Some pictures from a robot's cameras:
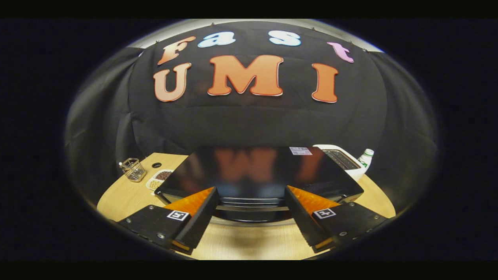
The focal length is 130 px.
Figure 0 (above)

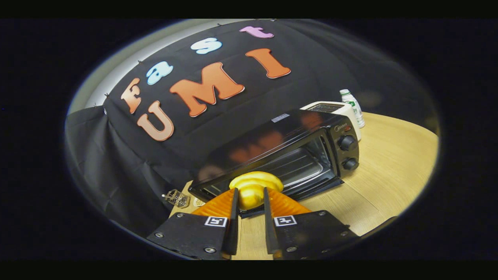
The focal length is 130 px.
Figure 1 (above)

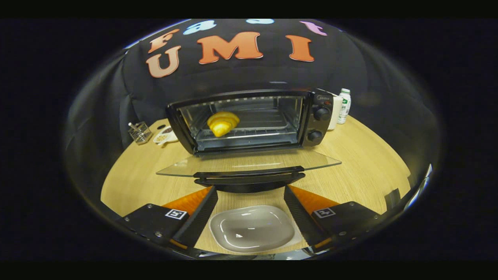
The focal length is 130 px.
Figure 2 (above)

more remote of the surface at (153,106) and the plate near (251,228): The surface at (153,106)
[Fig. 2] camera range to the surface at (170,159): 14 in
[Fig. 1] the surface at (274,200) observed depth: 4 in
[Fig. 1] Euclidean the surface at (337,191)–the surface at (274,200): 9 in
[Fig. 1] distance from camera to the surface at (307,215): 3 in
